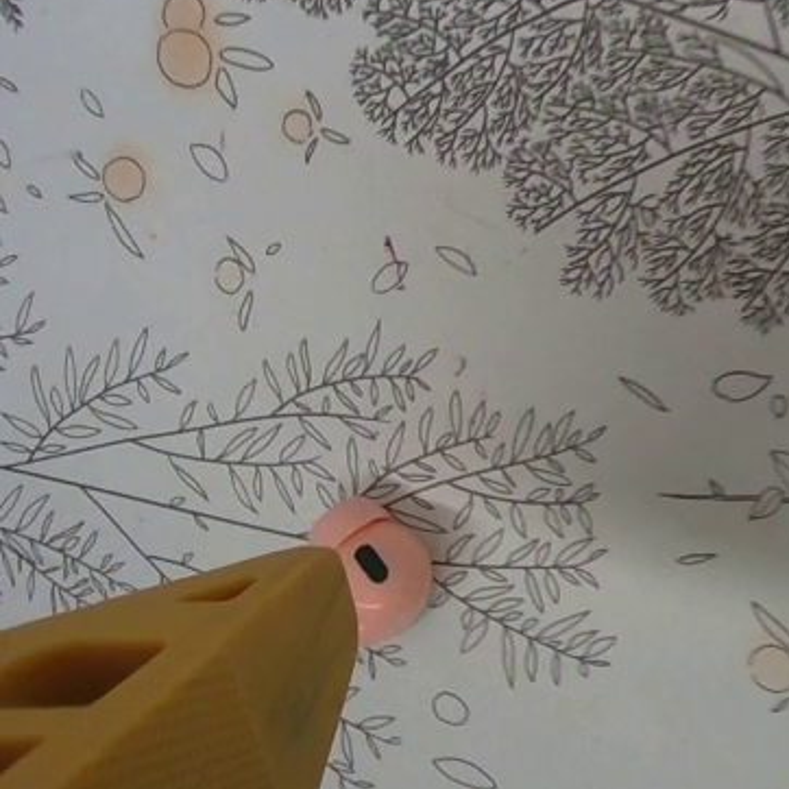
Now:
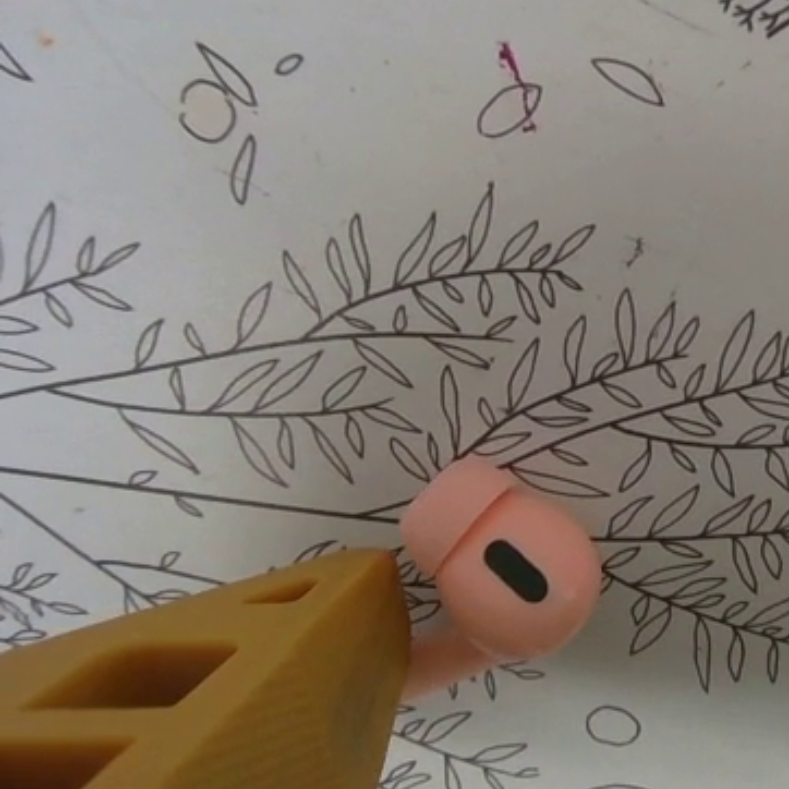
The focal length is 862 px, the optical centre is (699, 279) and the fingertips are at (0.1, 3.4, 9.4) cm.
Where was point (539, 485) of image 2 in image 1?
[403, 521]
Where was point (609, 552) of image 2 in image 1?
[446, 573]
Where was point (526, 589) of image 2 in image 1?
[375, 575]
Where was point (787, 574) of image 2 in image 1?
[563, 600]
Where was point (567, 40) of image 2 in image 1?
[422, 235]
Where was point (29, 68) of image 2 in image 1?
[143, 250]
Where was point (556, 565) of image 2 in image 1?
[400, 570]
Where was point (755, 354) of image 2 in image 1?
[535, 437]
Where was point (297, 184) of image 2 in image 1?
[273, 319]
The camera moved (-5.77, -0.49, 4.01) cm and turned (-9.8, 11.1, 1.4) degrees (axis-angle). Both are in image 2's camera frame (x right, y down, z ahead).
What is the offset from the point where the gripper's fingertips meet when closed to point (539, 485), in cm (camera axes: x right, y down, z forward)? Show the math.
Match in image 1: (403, 521)
Lens distortion: small
Corrected for the turn = (403, 521) rotated by (9.8, -11.1, -1.4) degrees = (220, 391)
Parallax in x = 220 - 539 = -319 px
Pixels from centre = 220 - 699 = -479 px
Depth = (focal length * move right - pixels from centre * move ahead) / parallax = (862 * (-5.77) - (-479) * 4.01) / (-319) = (-4973.74 - (-1920.79)) / (-319) = -3052.95 / (-319) = 9.6 cm
Right of the camera = (x - centre x) * depth / focal length = (539 - 699) * 9.6 / 862 = -1.8 cm
Down from the camera = (y - centre y) * depth / focal length = (485 - 279) * 9.6 / 862 = 2.3 cm
From the fingertips = (right, down, depth) - fingertips = (-1.8, 2.3, 9.6) - (0.1, 3.4, 9.4) = (-1.9, -1.1, 0.2) cm
If I closed now, would that point be between the fingertips? maybe
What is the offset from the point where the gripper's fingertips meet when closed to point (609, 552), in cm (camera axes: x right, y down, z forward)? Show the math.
Match in image 1: (446, 573)
Lens distortion: small
Corrected for the turn = (446, 573) rotated by (9.8, -11.1, -1.4) degrees = (273, 440)
Parallax in x = 273 - 609 = -336 px
Pixels from centre = 273 - 699 = -426 px
Depth = (focal length * move right - pixels from centre * move ahead) / parallax = (862 * (-5.77) - (-426) * 4.01) / (-336) = (-4973.74 - (-1708.26)) / (-336) = -3265.48 / (-336) = 9.7 cm
Right of the camera = (x - centre x) * depth / focal length = (609 - 699) * 9.7 / 862 = -1.0 cm
Down from the camera = (y - centre y) * depth / focal length = (552 - 279) * 9.7 / 862 = 3.1 cm
From the fingertips = (right, down, depth) - fingertips = (-1.0, 3.1, 9.7) - (0.1, 3.4, 9.4) = (-1.1, -0.3, 0.3) cm
If I closed now, would that point be between the fingertips? yes
